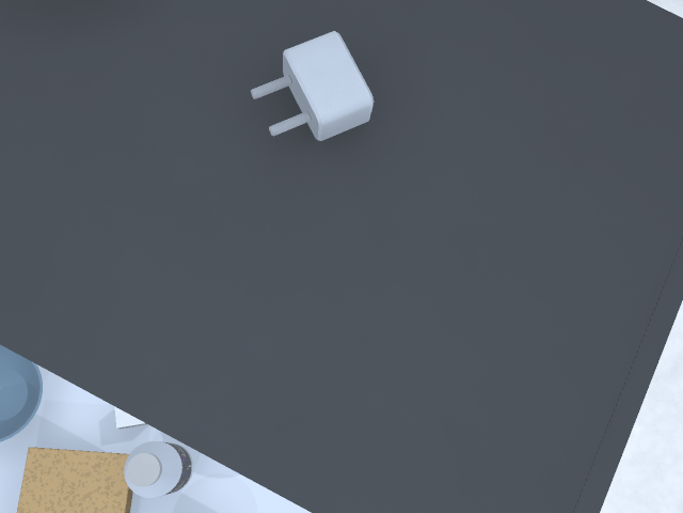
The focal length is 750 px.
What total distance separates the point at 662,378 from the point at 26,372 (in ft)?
4.541

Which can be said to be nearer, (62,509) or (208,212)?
(208,212)

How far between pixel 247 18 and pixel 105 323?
0.501 feet

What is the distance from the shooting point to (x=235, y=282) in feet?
1.037

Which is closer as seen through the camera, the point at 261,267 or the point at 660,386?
the point at 261,267

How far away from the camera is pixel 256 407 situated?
303 millimetres

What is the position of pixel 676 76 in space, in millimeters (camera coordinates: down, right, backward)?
(-86, 161, -356)

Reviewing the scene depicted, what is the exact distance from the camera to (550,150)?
342 millimetres

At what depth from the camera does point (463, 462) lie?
0.994 feet

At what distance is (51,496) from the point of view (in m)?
0.796

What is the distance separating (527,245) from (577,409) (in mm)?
73

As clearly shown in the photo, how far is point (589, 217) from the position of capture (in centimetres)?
33.4

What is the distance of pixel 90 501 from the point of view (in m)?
0.797

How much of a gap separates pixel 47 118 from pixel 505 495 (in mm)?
251

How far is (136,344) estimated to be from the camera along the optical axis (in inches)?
12.08

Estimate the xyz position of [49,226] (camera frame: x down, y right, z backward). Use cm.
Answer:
(-1.3, -12.2, -31.7)

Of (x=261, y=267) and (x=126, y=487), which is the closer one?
(x=261, y=267)
